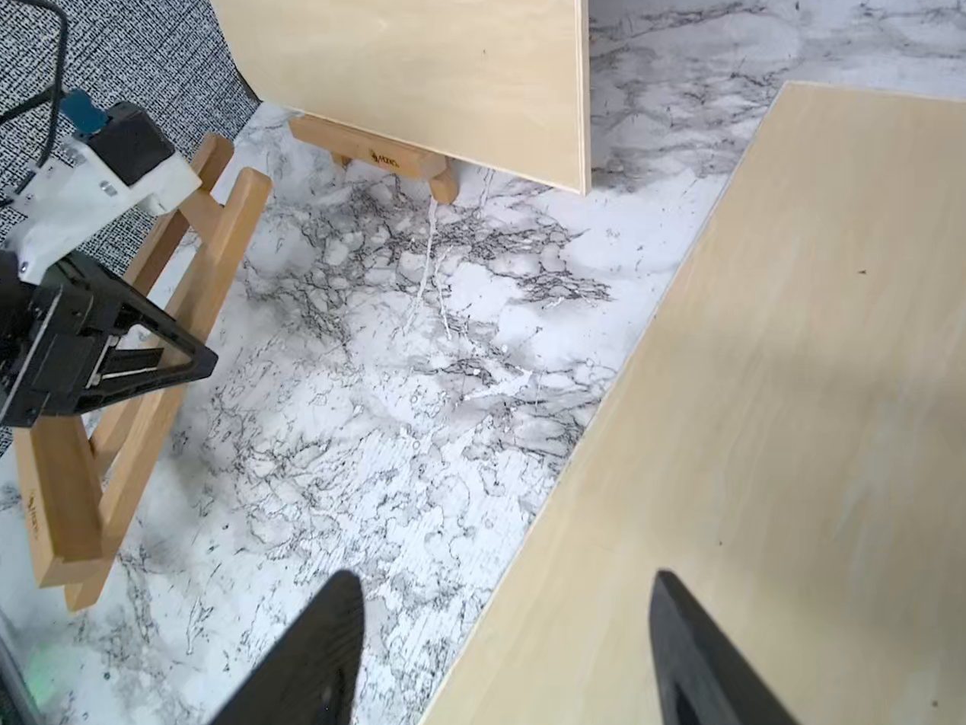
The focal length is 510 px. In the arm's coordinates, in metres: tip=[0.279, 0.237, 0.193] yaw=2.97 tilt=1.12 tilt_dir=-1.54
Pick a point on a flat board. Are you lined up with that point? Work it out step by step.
Flat board: at (901, 424)
Going straight down, the gripper lands at: (660, 660)
Gap right in the picture ≈ 0.123 m
Gap up in the picture ≈ 0.084 m
Picture right, in the arm's axes = (cos(yaw), sin(yaw)) = (cos(2.97), sin(2.97)) = (-0.985, 0.171)
Picture up, in the arm's axes = (-sin(yaw), cos(yaw)) = (-0.171, -0.985)
Move = gap right × picture right + gap up × picture up = 0.123 × (-0.985, 0.171) + 0.084 × (-0.171, -0.985) = (-0.136, -0.062) m
Target = tip + move = (0.279, 0.237) + (-0.136, -0.062) = (0.143, 0.175) m
Distance to move = √((-0.136)² + (-0.062)²) = 0.149 m
Lined up (within 0.02 m)? 0.149 ≥ 0.02, so no
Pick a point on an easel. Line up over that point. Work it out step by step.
Easel: at (68, 505)
Going straight down, the gripper lands at: (660, 660)
Gap right in the picture ≈ -0.308 m
Gap up in the picture ≈ 0.069 m
Picture right, in the arm's axes = (cos(yaw), sin(yaw)) = (cos(2.97), sin(2.97)) = (-0.985, 0.171)
Picture up, in the arm's axes = (-sin(yaw), cos(yaw)) = (-0.171, -0.985)
Move = gap right × picture right + gap up × picture up = -0.308 × (-0.985, 0.171) + 0.069 × (-0.171, -0.985) = (0.292, -0.121) m
Target = tip + move = (0.279, 0.237) + (0.292, -0.121) = (0.571, 0.116) m
Distance to move = √(0.292² + (-0.121)²) = 0.316 m
Lined up before the move (within 0.02 m)? 0.316 ≥ 0.02, so no
